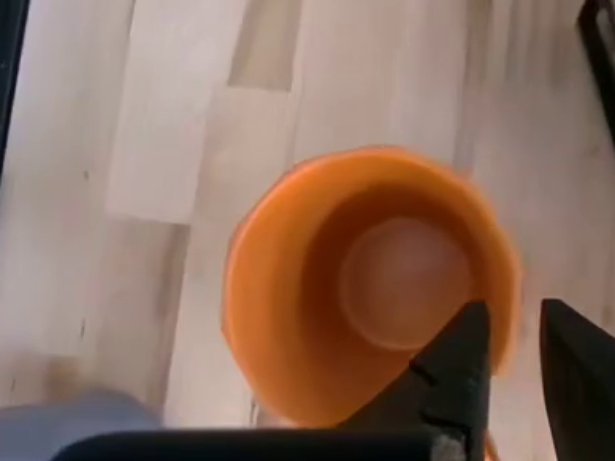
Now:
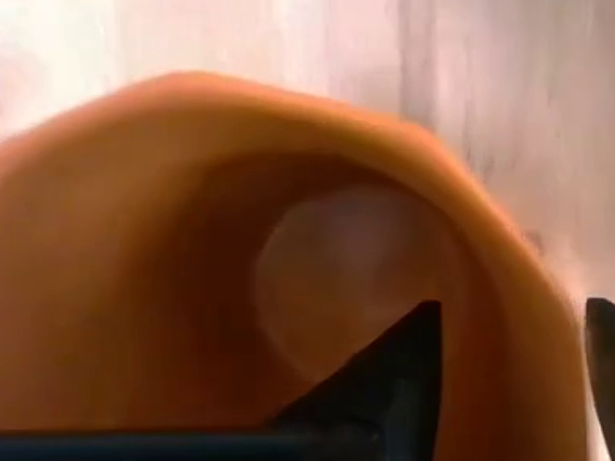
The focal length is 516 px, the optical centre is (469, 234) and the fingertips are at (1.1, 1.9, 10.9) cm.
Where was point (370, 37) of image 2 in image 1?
[438, 144]
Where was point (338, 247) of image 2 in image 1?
[402, 259]
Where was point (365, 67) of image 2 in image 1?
[433, 158]
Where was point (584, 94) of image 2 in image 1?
[560, 197]
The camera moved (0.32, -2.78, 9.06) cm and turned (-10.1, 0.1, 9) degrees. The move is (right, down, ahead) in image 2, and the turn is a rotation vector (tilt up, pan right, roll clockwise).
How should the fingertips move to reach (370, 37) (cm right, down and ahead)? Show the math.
In image 1: (438, 144)
Lens distortion: small
Corrected for the turn = (438, 144) rotated by (10.1, -0.1, -9) degrees = (414, 53)
Parallax in x = 414 - 370 = 44 px
Pixels from centre = 414 - 469 = -55 px
Depth = (focal length · move right - pixels from centre · move ahead) / parallax = (516 · 0.32 - (-55) · 9.06) / 44 = (165.12 - (-498.3)) / 44 = 663.42 / 44 = 15.1 cm
Right of the camera = (x - centre x) · depth / focal length = (370 - 469) · 15.1 / 516 = -2.9 cm
Down from the camera = (y - centre y) · depth / focal length = (37 - 234) · 15.1 / 516 = -5.8 cm
From the fingertips = (right, down, depth) - fingertips = (-2.9, -5.8, 15.1) - (1.1, 1.9, 10.9) = (-4.0, -7.7, 4.2) cm
Between the fingers? no
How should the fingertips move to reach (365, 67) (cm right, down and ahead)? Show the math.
In image 1: (433, 158)
Lens distortion: small
Corrected for the turn = (433, 158) rotated by (10.1, -0.1, -9) degrees = (411, 69)
Parallax in x = 411 - 365 = 46 px
Pixels from centre = 411 - 469 = -58 px
Depth = (focal length · move right - pixels from centre · move ahead) / parallax = (516 · 0.32 - (-58) · 9.06) / 46 = (165.12 - (-525.48)) / 46 = 690.6 / 46 = 15.0 cm
Right of the camera = (x - centre x) · depth / focal length = (365 - 469) · 15.0 / 516 = -3.0 cm
Down from the camera = (y - centre y) · depth / focal length = (67 - 234) · 15.0 / 516 = -4.9 cm
From the fingertips = (right, down, depth) - fingertips = (-3.0, -4.9, 15.0) - (1.1, 1.9, 10.9) = (-4.1, -6.8, 4.1) cm
Between the fingers? no
